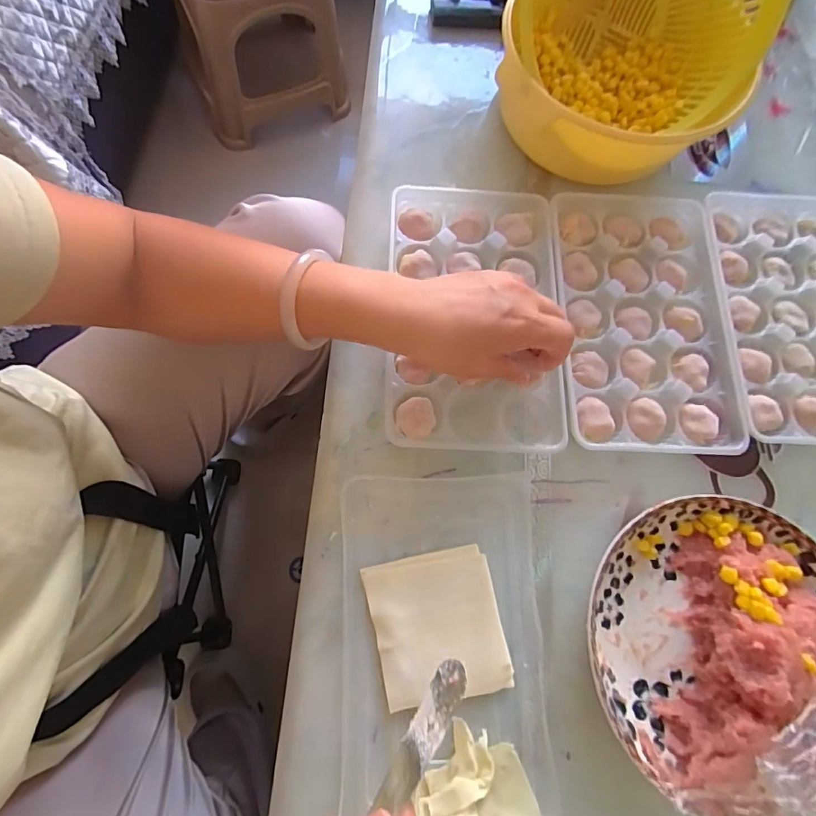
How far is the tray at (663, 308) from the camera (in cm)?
37.5
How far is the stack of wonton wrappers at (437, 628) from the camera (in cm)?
31.6
